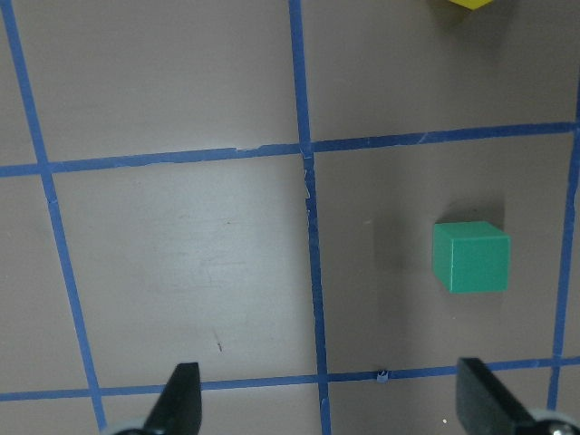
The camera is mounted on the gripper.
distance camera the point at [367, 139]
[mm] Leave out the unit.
374
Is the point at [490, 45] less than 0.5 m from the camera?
Yes
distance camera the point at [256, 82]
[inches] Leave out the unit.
14.3
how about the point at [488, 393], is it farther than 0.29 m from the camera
No
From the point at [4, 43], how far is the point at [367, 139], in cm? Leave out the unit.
32.2
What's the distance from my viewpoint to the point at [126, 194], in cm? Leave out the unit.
38.9
